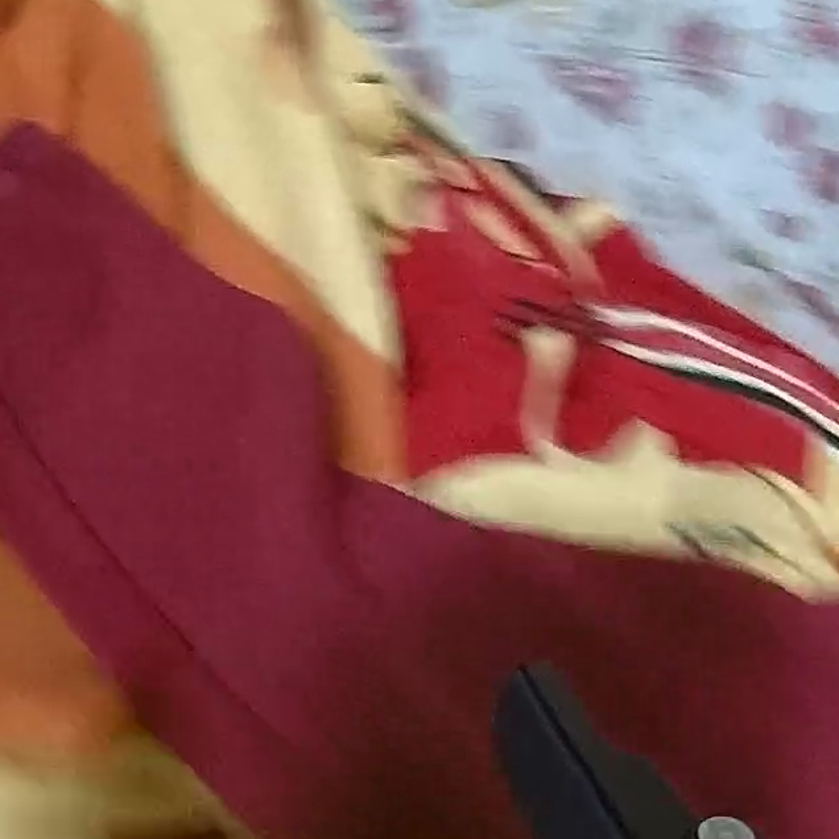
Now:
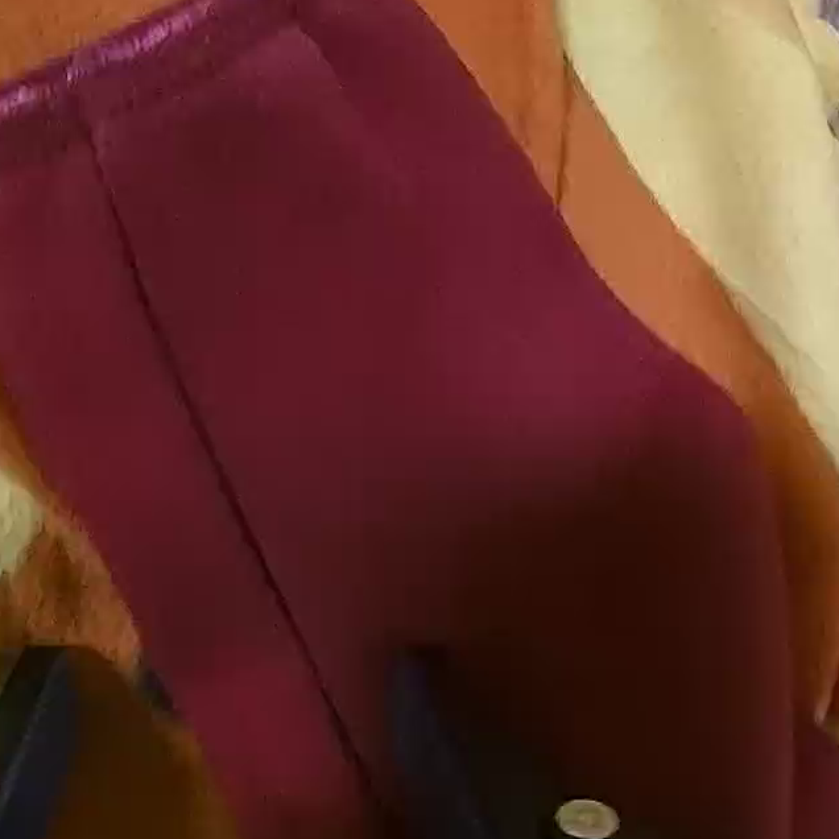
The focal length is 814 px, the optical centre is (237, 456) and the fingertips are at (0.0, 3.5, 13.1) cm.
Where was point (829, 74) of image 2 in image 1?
[363, 118]
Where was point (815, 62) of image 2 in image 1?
[345, 114]
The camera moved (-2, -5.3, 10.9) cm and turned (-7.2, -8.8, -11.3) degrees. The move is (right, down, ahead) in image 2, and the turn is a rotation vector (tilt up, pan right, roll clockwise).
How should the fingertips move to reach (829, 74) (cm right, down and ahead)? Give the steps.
In image 1: (363, 118)
Lens distortion: too large to triangulate
Estimated depth: about 14.1 cm
Right of the camera: about 14.3 cm
Down from the camera: about -9.2 cm
From the fingertips = (right, down, depth) - fingertips = (14.3, -9.2, 14.1) - (0.0, 3.5, 13.1) = (14.3, -12.7, 1.0) cm
Would closing now pinch that exact spot? no
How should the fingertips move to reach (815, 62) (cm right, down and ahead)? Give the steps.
In image 1: (345, 114)
Lens distortion: too large to triangulate
Estimated depth: about 14.0 cm
Right of the camera: about 13.8 cm
Down from the camera: about -9.4 cm
From the fingertips = (right, down, depth) - fingertips = (13.8, -9.4, 14.0) - (0.0, 3.5, 13.1) = (13.8, -12.9, 0.9) cm
Would closing now pinch that exact spot? no
